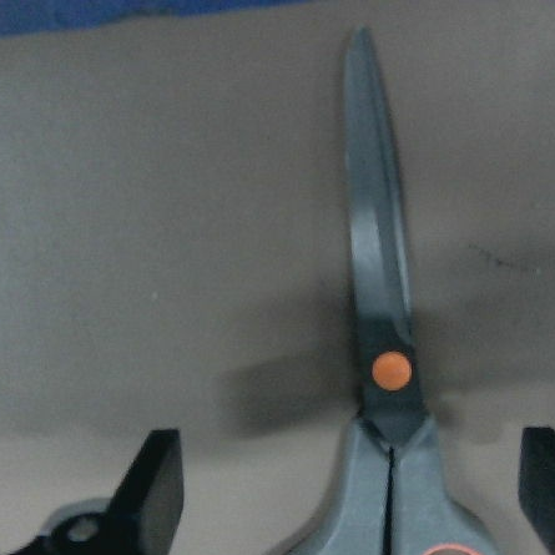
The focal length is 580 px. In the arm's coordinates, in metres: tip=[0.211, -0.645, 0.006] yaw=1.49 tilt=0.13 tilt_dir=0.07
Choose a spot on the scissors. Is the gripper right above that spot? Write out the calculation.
Scissors: pixel (392, 516)
Spot straight below the gripper: (351, 436)
Error right in the picture: about 0.011 m
Error up in the picture: about -0.025 m
Picture right, in the arm's axes = (cos(yaw), sin(yaw)) = (cos(1.49), sin(1.49)) = (0.081, 0.997)
Picture up, in the arm's axes = (-sin(yaw), cos(yaw)) = (-0.997, 0.081)
Move = error right * picture right + error up * picture up = 0.011 * (0.081, 0.997) + (-0.025) * (-0.997, 0.081) = (0.026, 0.009) m
New position = tip + move = (0.211, -0.645) + (0.026, 0.009) = (0.237, -0.636) m
Length of the move = sqrt(0.026^2 + 0.009^2) = 0.028 m
Lined up (within 0.02 m)? 0.028 >= 0.02, so no
